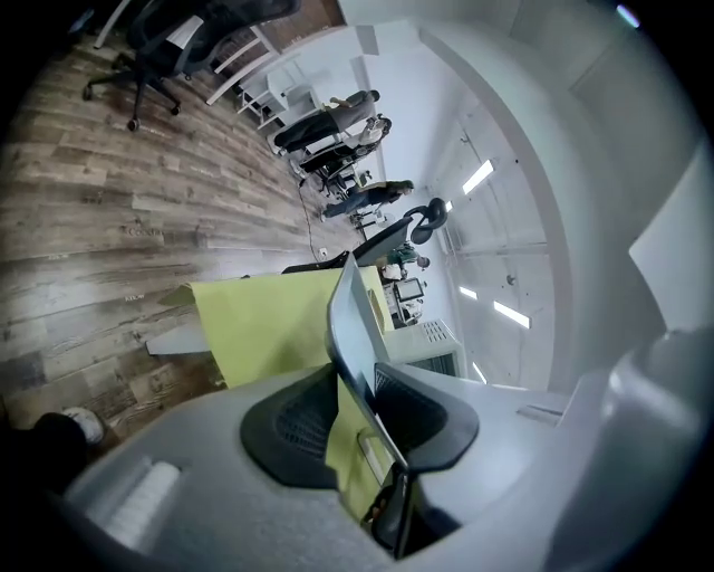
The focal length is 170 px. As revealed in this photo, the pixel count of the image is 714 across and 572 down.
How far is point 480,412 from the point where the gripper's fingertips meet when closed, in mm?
75

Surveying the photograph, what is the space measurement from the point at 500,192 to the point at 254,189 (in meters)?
3.83

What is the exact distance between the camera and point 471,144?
224.1 cm

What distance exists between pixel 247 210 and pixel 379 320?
131.9 centimetres

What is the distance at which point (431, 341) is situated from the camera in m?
0.50

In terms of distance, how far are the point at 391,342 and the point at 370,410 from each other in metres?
0.53

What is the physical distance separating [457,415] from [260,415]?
2.97 inches

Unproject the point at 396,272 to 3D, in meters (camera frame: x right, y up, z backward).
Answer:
(0.865, 0.271, -3.498)

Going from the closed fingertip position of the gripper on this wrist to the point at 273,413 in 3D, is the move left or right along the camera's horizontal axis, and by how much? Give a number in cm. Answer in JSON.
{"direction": "left", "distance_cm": 4.0}

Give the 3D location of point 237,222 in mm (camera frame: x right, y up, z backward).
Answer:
(-867, 455, -1051)

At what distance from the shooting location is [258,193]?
131.9 centimetres

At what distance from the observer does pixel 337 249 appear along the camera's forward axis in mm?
2902

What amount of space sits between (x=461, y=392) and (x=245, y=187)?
1727 millimetres

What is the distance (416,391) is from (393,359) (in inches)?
17.66

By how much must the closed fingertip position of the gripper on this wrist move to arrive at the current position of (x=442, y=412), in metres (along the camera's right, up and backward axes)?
(0.026, 0.003, 0.057)

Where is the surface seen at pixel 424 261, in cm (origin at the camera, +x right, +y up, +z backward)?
(133.2, 44.3, -311.8)

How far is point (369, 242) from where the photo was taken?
57.7cm

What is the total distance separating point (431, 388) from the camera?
0.224 feet

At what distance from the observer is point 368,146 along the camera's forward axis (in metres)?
2.14

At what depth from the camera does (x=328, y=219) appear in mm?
2906

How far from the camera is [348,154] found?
2211mm
